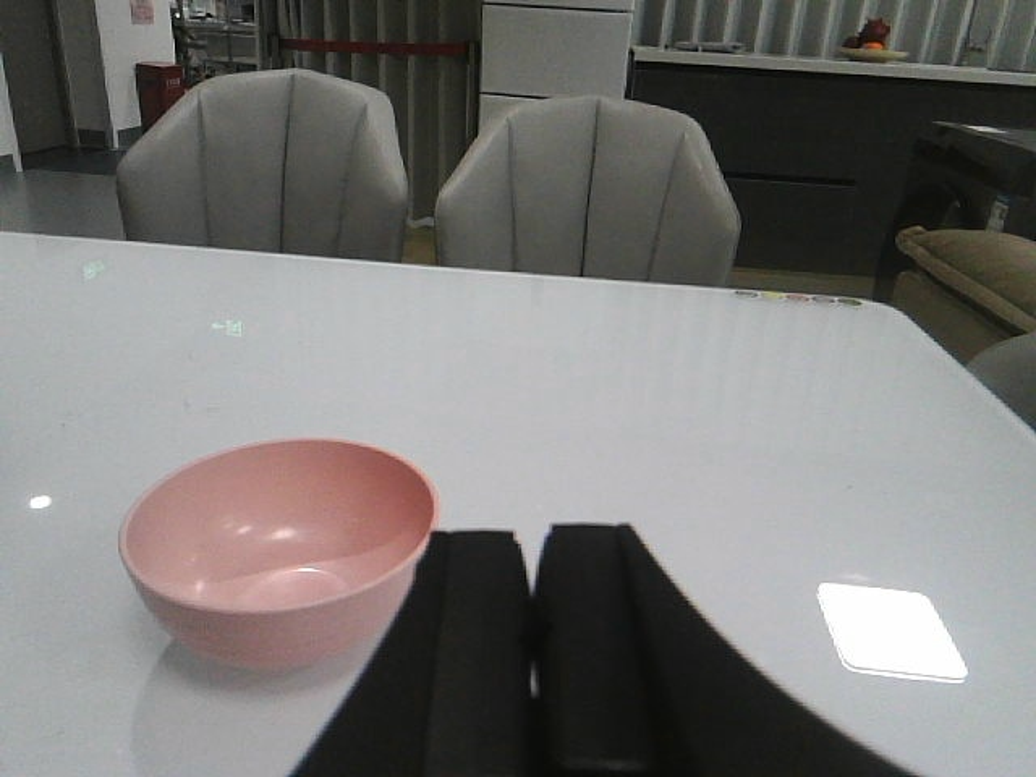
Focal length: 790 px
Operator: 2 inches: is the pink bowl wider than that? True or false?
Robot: True
